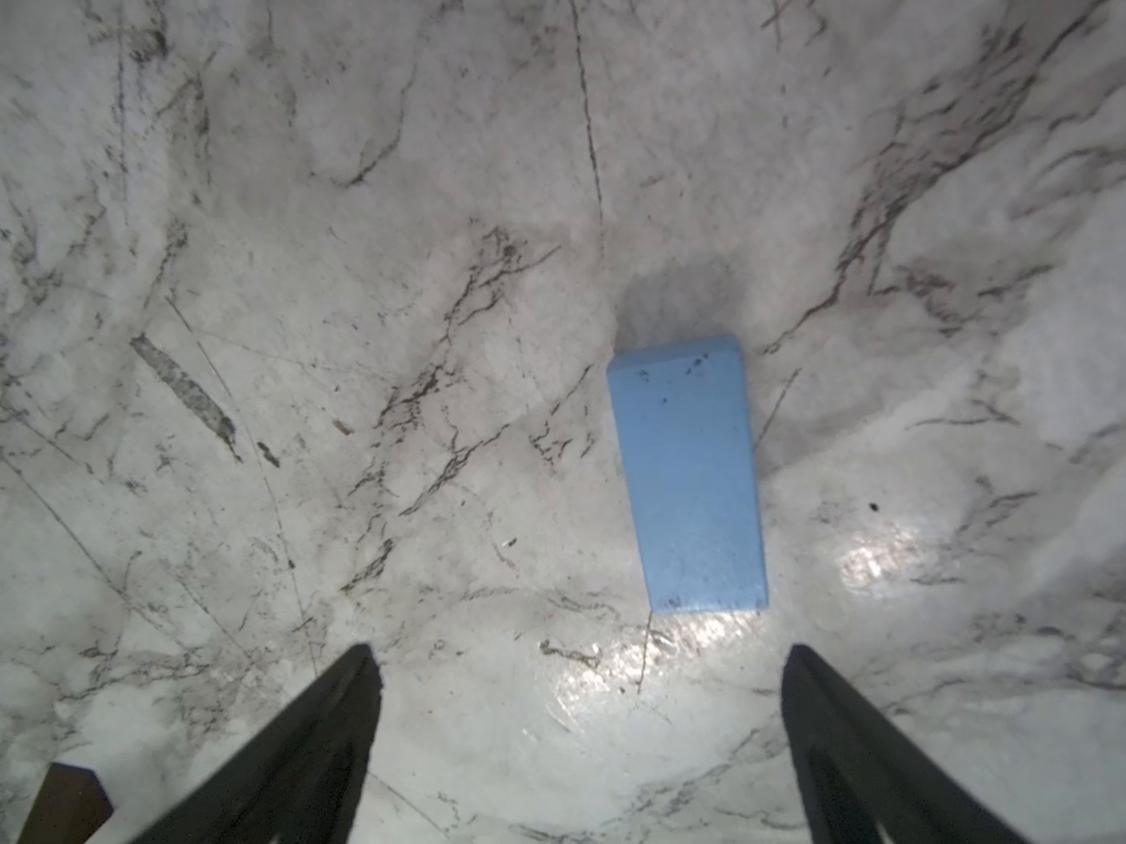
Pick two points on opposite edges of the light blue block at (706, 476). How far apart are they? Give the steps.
True size ≈ 2.8 cm
Edge pixels: (627, 486), (753, 471)
Size in pixels = √((753 - 627)² + (486 - 471)²) = 127 px
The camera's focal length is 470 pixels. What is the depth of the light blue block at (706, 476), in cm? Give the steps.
Distance from the camera = focal length × true size / size in pixels = 470 × 2.8 / 127 = 10.4 cm
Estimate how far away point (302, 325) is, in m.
0.13
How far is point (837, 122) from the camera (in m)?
0.09
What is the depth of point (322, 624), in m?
0.17
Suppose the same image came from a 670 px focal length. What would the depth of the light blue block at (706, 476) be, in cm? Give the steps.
Distance from the camera = focal length × true size / size in pixels = 670 × 2.8 / 127 = 14.8 cm
